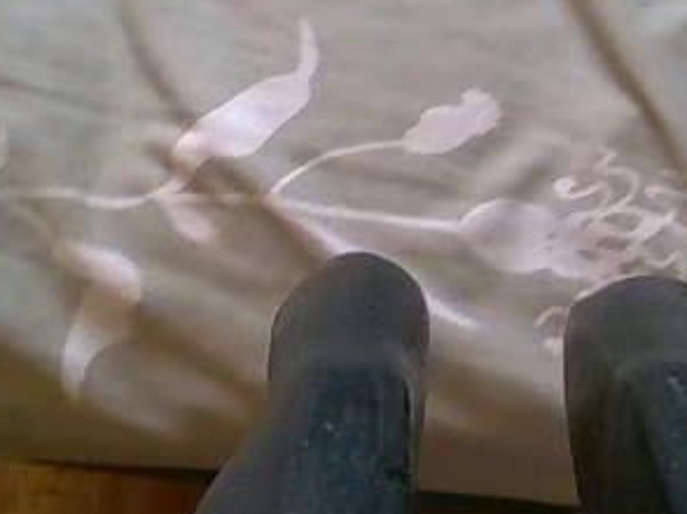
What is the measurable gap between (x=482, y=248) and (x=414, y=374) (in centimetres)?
18.8

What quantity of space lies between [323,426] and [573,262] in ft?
0.686

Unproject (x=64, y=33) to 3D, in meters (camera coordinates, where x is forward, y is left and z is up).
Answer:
(0.300, 0.086, 0.069)

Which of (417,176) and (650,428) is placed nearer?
(650,428)

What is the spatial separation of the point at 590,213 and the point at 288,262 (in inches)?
3.49

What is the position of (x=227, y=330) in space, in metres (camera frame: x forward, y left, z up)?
(0.286, 0.034, -0.022)

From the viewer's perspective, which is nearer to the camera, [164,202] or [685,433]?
[685,433]

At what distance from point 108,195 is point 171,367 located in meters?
0.056

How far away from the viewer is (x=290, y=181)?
0.281m

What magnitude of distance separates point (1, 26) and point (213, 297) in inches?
4.30

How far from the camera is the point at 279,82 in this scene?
0.287 meters

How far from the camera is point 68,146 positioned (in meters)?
0.295

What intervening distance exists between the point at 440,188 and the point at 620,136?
54 mm

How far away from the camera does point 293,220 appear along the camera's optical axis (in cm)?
28.0

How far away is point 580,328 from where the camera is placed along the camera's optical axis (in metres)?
0.099

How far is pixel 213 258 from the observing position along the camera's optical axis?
28.5 cm

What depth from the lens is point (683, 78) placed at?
265mm

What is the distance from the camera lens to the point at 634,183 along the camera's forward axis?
265mm

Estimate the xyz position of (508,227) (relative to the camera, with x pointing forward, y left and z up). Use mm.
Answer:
(270, -48, 8)

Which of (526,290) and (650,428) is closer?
(650,428)

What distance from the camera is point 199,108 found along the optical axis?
0.290 m
